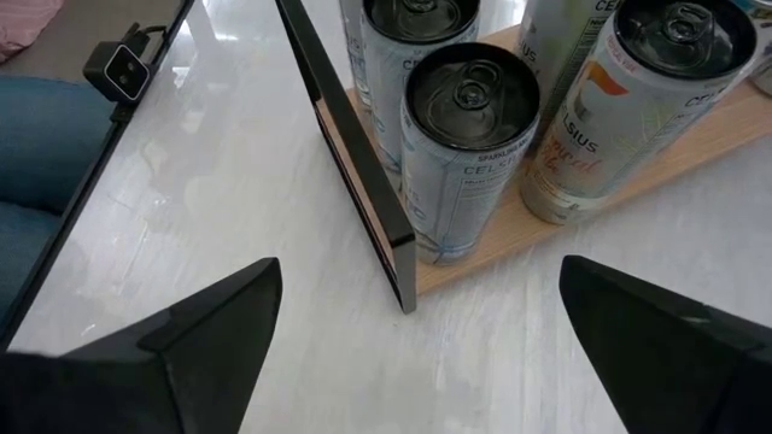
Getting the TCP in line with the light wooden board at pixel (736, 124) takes 0.287 m to the right and 0.014 m up.
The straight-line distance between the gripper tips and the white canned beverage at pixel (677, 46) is 0.154 m.
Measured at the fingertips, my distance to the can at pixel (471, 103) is 0.083 m.
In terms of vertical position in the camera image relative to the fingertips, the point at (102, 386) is further down.
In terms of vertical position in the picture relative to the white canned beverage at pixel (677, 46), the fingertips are further down.
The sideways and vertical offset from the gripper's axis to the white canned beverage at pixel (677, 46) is 0.112 m to the right and 0.066 m up.
